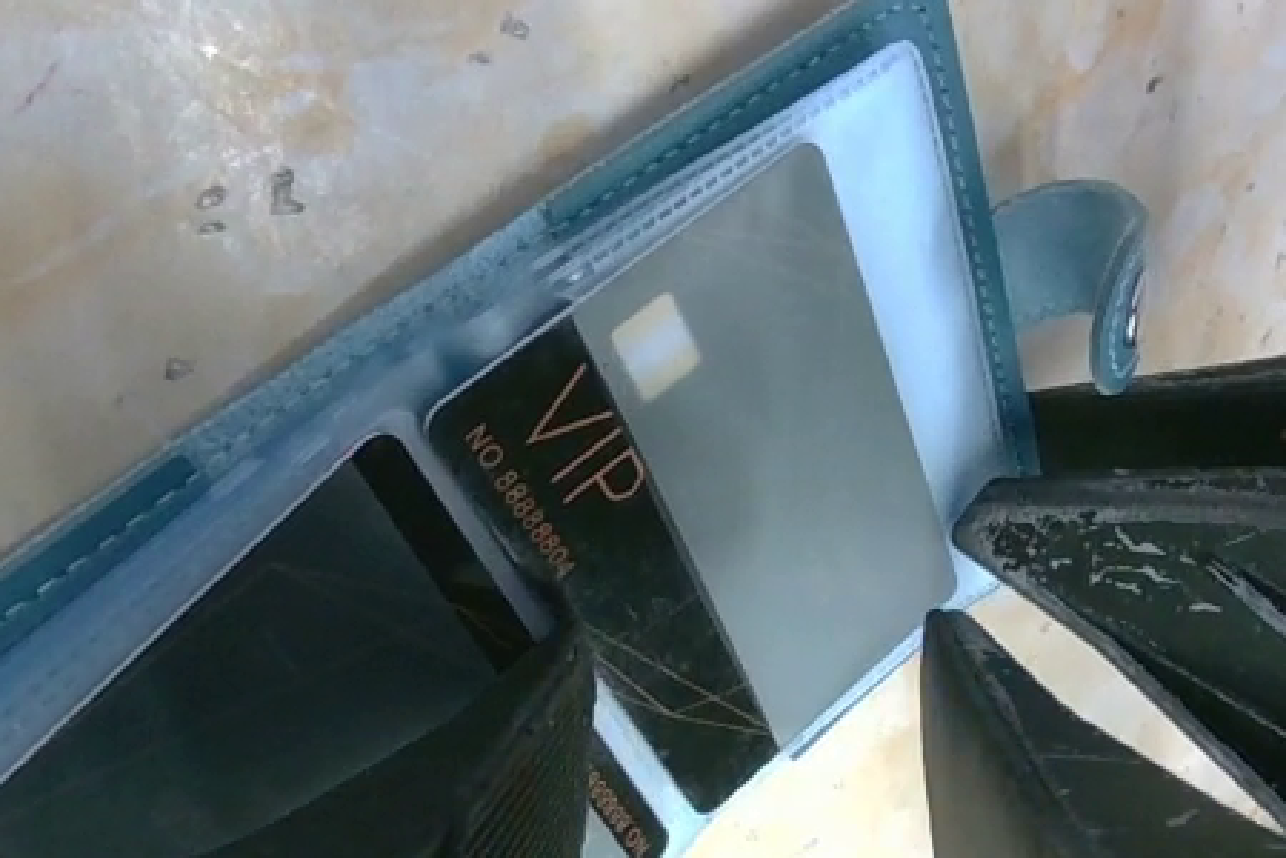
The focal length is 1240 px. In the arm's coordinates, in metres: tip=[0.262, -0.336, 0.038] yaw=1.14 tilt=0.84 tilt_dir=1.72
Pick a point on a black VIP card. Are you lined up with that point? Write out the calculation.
Black VIP card: at (527, 430)
Going straight down, the gripper lands at: (690, 597)
Error right in the image ≈ -0.021 m
Error up in the image ≈ 0.030 m
Image right, in the arm's axes = (cos(yaw), sin(yaw)) = (cos(1.14), sin(1.14)) = (0.418, 0.909)
Image up, in the arm's axes = (-sin(yaw), cos(yaw)) = (-0.909, 0.418)
Move = error right · image right + error up · image up = -0.021 · (0.418, 0.909) + 0.030 · (-0.909, 0.418) = (-0.036, -0.007) m
Target = tip + move = (0.262, -0.336) + (-0.036, -0.007) = (0.226, -0.343) m
Length of the move = √((-0.036)² + (-0.007)²) = 0.037 m
Lined up (within 0.02 m)? 0.037 ≥ 0.02, so no
